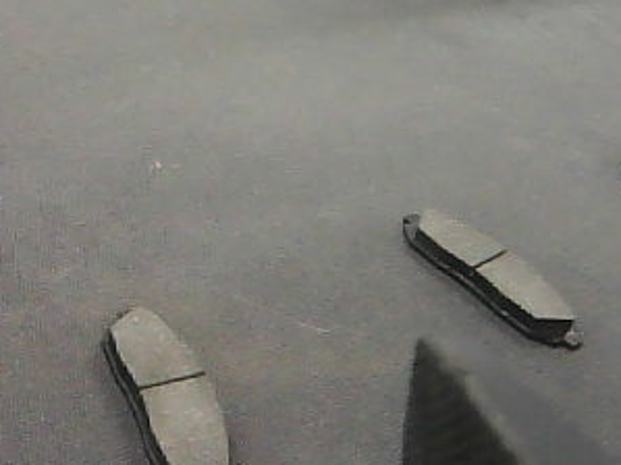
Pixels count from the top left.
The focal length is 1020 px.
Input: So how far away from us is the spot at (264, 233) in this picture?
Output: about 0.567 m
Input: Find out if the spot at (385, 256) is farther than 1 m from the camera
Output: no
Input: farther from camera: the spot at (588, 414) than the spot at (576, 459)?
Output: yes
